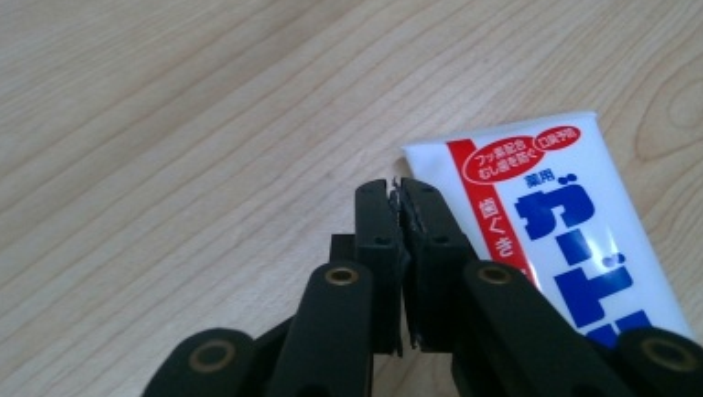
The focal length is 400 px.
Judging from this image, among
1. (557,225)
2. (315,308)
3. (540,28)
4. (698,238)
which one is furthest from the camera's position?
(540,28)

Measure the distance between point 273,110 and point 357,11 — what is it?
0.051 meters

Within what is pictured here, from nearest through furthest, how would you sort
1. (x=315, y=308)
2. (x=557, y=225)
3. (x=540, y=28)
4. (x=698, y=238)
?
1. (x=315, y=308)
2. (x=557, y=225)
3. (x=698, y=238)
4. (x=540, y=28)

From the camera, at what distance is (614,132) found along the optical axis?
132mm

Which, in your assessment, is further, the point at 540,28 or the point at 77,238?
the point at 540,28

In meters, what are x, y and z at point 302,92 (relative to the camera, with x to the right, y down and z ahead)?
(-0.016, -0.036, 0.134)

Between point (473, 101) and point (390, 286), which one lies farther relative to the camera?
point (473, 101)

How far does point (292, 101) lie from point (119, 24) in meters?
0.071

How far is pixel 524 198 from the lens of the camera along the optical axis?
102 millimetres

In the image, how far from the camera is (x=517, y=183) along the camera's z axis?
104 millimetres

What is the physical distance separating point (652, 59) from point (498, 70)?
0.058 meters

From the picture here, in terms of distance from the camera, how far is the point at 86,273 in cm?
11.3

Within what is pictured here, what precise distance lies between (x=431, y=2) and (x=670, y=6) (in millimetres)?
93

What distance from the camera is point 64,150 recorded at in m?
0.125

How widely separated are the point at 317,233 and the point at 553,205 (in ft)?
0.212

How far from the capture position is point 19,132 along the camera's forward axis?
5.00 inches

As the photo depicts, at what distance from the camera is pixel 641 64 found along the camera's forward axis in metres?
0.142

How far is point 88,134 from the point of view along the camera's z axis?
127mm

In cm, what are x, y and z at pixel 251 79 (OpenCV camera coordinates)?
(-3.4, -4.1, 13.5)

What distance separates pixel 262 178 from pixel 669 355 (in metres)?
0.103

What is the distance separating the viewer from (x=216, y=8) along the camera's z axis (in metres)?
0.145

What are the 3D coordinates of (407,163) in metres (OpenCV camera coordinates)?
(0.018, -0.011, 0.127)
